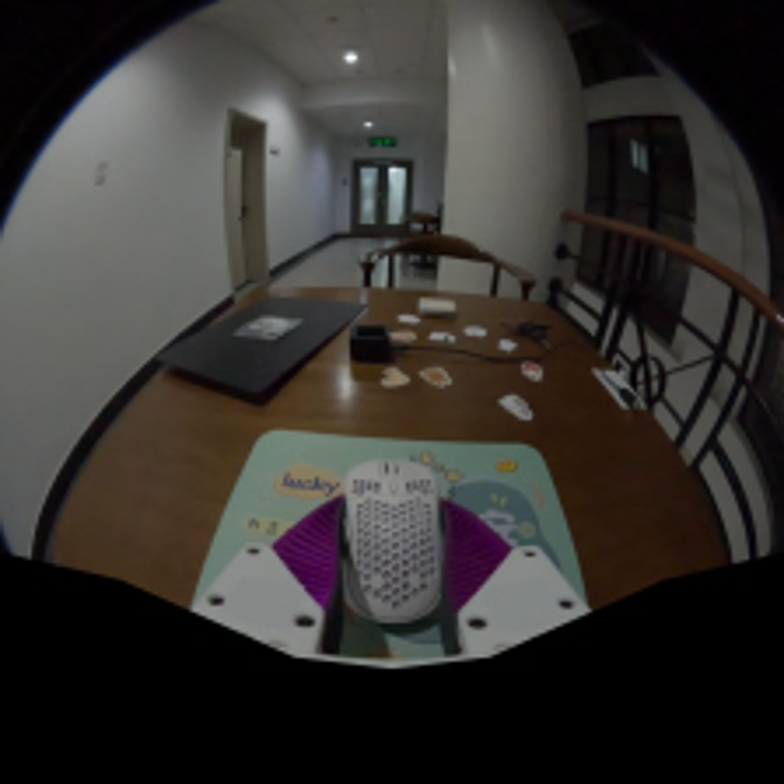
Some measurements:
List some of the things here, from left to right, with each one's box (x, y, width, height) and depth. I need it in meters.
black laptop: [158, 298, 206, 104]; 0.377 m
green mouse pad: [192, 430, 392, 228]; 0.233 m
black box: [350, 326, 42, 38]; 0.380 m
wooden chair: [360, 234, 176, 67]; 1.214 m
small paper sticker: [382, 368, 28, 20]; 0.358 m
small paper sticker: [420, 368, 32, 20]; 0.369 m
white box: [420, 298, 35, 17]; 0.530 m
small paper sticker: [500, 396, 32, 24]; 0.329 m
small paper sticker: [522, 360, 20, 22]; 0.390 m

